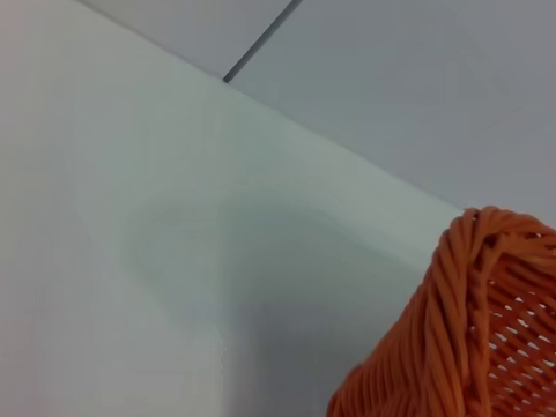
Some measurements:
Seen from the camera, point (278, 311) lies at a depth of 34.4 centimeters.
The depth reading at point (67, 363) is 25.8 centimeters.
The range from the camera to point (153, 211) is 32.5 centimeters.
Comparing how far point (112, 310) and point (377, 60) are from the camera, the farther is point (377, 60).
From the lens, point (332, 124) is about 43.7 centimeters away.
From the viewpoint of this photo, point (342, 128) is 44.1 centimeters away.
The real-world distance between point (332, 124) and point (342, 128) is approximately 0.8 centimeters.
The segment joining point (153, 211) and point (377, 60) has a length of 15.7 centimeters.
